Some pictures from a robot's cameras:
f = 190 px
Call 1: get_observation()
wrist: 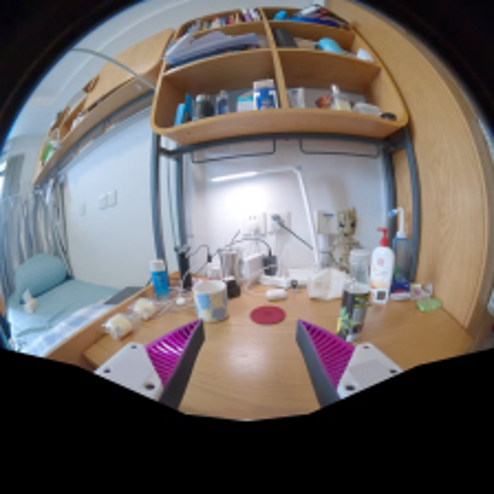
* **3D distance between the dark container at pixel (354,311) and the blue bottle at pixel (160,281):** 20.2 inches
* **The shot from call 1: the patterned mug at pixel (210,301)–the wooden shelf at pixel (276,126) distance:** 20.9 inches
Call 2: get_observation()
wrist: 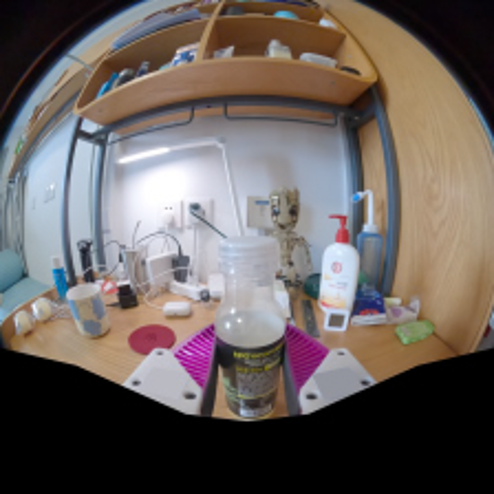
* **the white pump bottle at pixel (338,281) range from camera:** 13.3 inches
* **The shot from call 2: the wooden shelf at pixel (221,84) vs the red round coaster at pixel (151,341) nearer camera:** the red round coaster
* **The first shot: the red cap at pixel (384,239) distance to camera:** 18.0 inches
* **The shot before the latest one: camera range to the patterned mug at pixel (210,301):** 16.6 inches
